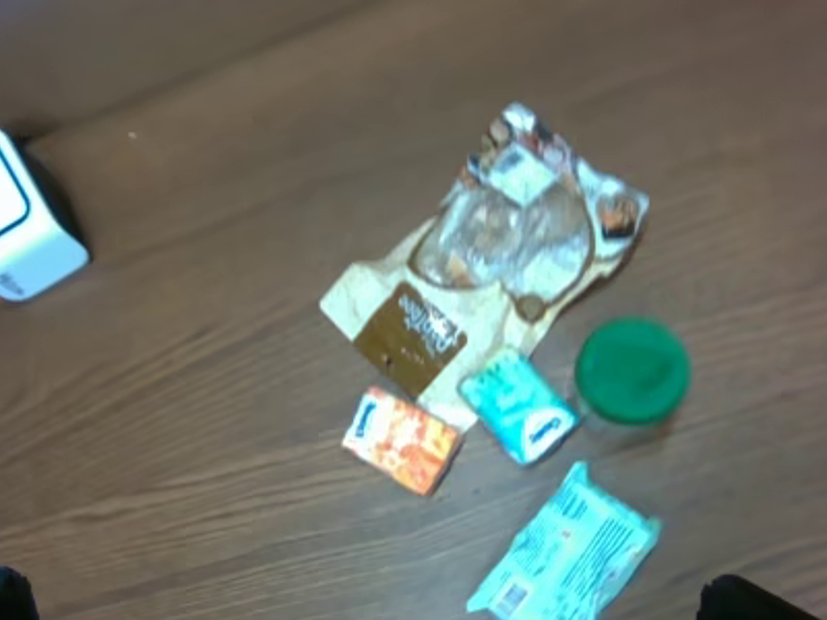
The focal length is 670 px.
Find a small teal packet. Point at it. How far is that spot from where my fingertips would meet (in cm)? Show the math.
Where the fingertips would meet: at (377, 615), depth ≈ 9.5 cm
Small teal packet: at (530, 416), depth ≈ 46.3 cm
Ahead = object depth - fingertip depth = 46.3 - 9.5 = 36.8 cm
Right of the fingertips ≈ 10.5 cm
Down from the fingertips ≈ -0.2 cm
Distance = sqrt(ahead^2 + right^2 + down^2) = sqrt(36.8^2 + 10.5^2 + (-0.2)^2) = 38.3 cm
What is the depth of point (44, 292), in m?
0.616
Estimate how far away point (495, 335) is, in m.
0.493
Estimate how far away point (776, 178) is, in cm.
49.6
